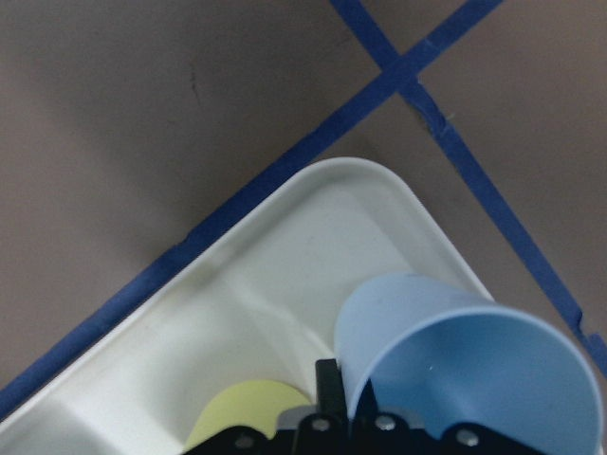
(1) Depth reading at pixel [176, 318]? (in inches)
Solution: 7.7
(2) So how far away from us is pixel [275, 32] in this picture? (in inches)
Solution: 7.2
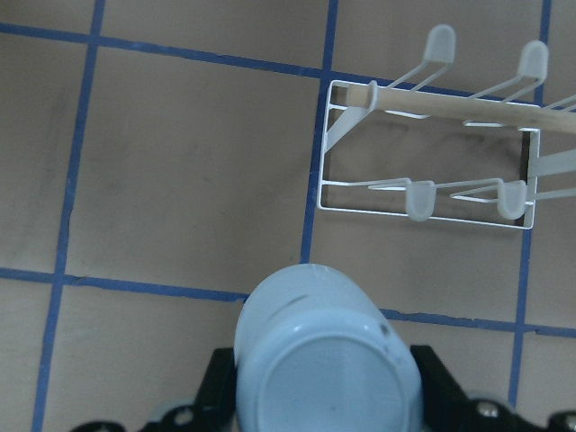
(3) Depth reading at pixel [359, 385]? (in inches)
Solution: 5.2
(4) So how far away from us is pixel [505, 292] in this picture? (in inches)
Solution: 17.3
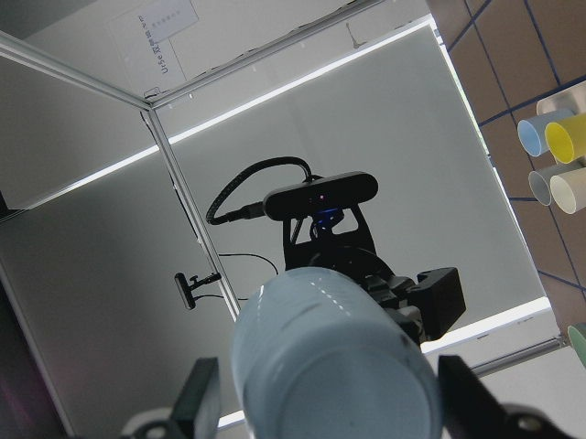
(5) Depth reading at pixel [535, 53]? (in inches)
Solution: 32.8
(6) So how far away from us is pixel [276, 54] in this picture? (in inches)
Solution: 53.7
